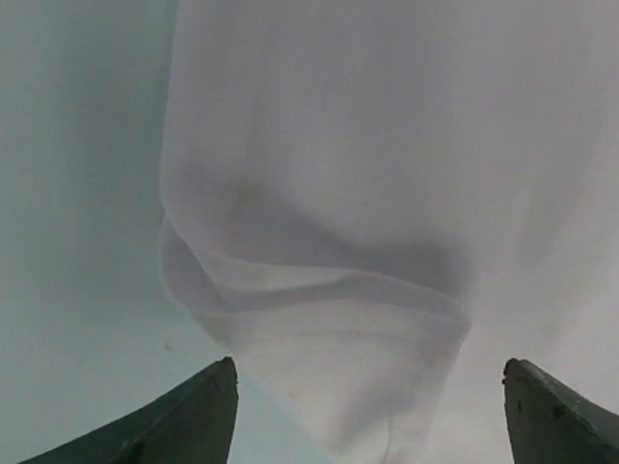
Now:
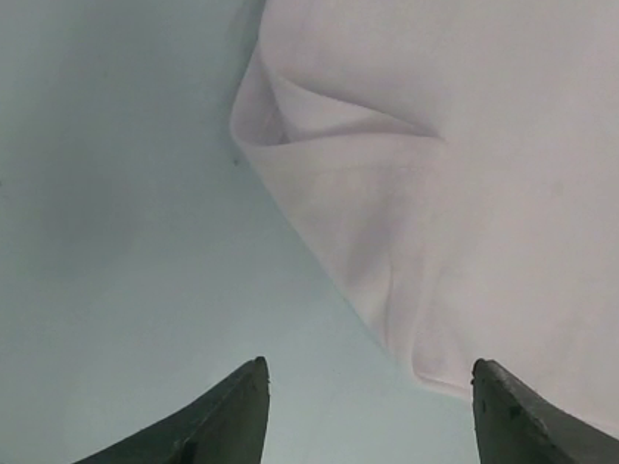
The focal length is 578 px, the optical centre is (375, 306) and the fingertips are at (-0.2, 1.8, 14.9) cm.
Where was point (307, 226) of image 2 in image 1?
[280, 391]
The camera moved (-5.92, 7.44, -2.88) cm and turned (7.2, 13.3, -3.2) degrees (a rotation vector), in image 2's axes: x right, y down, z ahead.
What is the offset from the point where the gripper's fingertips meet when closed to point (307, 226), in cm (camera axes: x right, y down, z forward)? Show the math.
Match in image 1: (280, 391)
Lens distortion: small
With the camera's turn undone = (280, 391) rotated by (-7.2, -13.3, 3.2) degrees = (122, 466)
Shift in y = 466 − 226 = 240 px
Pixels from centre = 466 − 306 = 160 px
Depth = (focal length × move down − pixels from centre × move ahead) / shift = (578 × 7.44 − 160 × (-2.88)) / 240 = (4300.32 − (-460.8)) / 240 = 4761.12 / 240 = 19.8 cm
Right of the camera = (x − centre x) × depth / focal length = (307 − 375) × 19.8 / 578 = -2.3 cm
Down from the camera = (y − centre y) × depth / focal length = (226 − 306) × 19.8 / 578 = -2.7 cm
Offset = (right, down, depth) − fingertips = (-2.3, -2.7, 19.8) − (-0.2, 1.8, 14.9) = (-2.1, -4.5, 4.9) cm
If I closed now, would that point be between the fingertips? no
